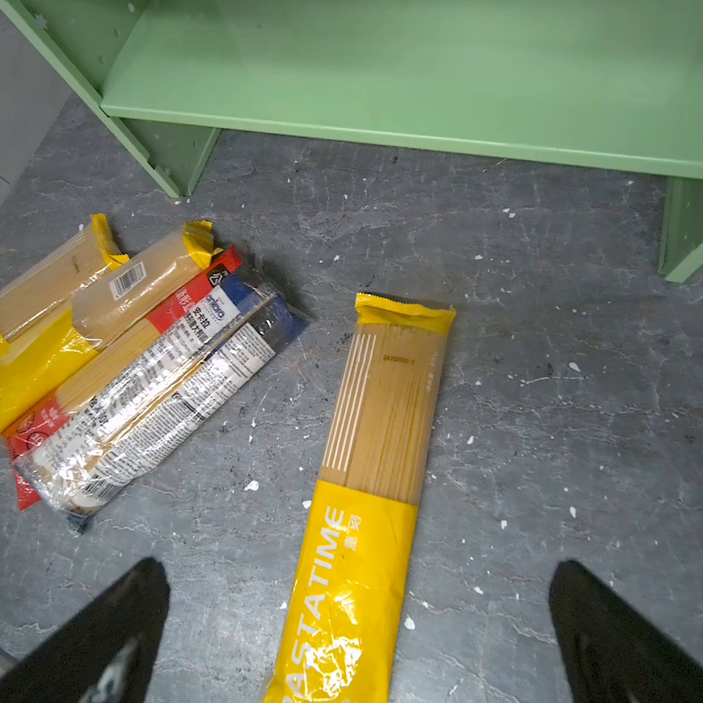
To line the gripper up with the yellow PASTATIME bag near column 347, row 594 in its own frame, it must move 18 centimeters down.
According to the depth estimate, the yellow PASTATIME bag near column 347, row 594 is 28 centimeters from the camera.
